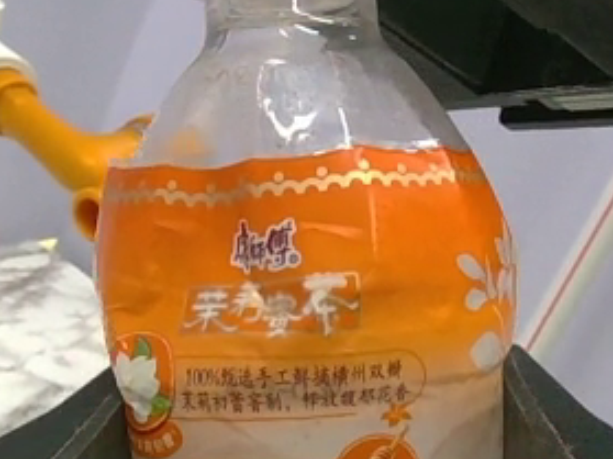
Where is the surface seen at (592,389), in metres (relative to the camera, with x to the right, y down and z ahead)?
(0.252, 0.141, 0.739)

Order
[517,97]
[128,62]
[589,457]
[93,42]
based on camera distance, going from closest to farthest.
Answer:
[589,457], [517,97], [93,42], [128,62]

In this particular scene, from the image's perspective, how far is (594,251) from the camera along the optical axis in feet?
1.905

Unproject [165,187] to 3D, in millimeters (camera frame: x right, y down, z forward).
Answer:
(-18, -5, 113)

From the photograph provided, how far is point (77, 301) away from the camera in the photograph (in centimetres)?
87.5

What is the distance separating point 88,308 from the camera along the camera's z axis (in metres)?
0.870

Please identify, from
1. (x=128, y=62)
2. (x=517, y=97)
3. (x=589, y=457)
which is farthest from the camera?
(x=128, y=62)

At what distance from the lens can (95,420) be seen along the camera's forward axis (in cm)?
10.9

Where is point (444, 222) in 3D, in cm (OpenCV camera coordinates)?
(1.8, -0.1, 10.9)

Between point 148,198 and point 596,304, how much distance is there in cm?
67.7

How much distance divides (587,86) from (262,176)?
7.6cm

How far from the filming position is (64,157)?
0.344m

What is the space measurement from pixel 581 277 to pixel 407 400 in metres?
0.515

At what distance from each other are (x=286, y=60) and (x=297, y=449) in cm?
5.0

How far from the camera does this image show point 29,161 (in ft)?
2.934

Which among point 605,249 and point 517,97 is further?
point 605,249

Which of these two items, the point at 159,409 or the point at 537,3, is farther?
the point at 537,3

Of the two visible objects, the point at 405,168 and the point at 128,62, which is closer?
the point at 405,168

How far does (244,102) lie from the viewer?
0.372 feet

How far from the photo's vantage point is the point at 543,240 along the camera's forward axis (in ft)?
2.427

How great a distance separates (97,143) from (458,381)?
267 millimetres

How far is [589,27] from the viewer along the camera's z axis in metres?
0.133
